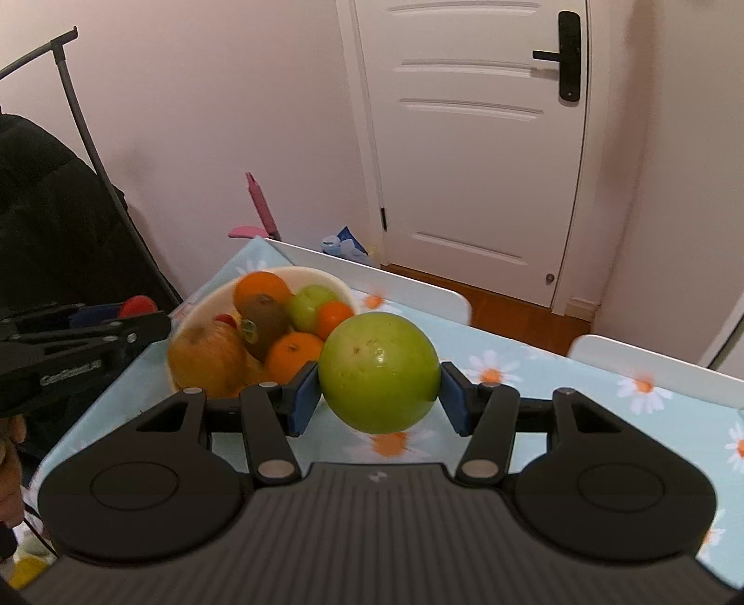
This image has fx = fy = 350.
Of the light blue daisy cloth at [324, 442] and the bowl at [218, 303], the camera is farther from the bowl.
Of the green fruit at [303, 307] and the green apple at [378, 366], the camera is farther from the green fruit.
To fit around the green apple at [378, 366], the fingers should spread 4.4 cm.
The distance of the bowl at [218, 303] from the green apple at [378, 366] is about 30.8 cm.
